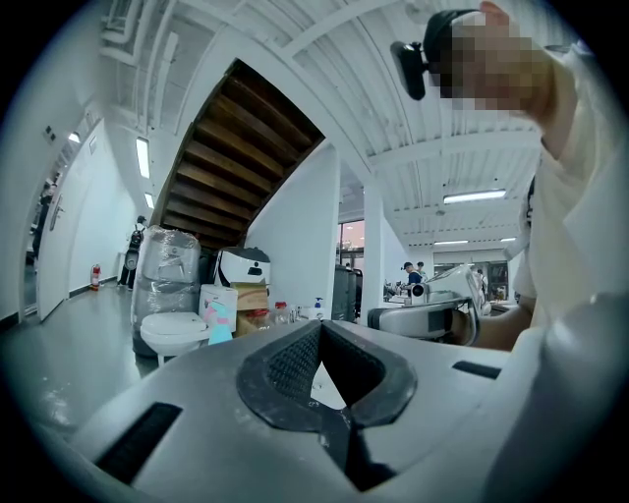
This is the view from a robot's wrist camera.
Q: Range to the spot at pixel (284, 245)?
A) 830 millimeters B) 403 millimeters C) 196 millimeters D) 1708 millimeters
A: D) 1708 millimeters
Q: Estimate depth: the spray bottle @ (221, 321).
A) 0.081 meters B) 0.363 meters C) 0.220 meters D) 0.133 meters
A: B) 0.363 meters
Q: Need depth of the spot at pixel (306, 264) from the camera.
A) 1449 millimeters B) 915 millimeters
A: A) 1449 millimeters
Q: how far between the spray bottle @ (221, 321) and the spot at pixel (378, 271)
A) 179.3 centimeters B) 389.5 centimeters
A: A) 179.3 centimeters
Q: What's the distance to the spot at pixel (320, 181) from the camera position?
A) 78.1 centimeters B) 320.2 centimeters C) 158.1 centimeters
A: C) 158.1 centimeters
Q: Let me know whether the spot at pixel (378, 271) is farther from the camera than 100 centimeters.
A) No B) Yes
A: B) Yes
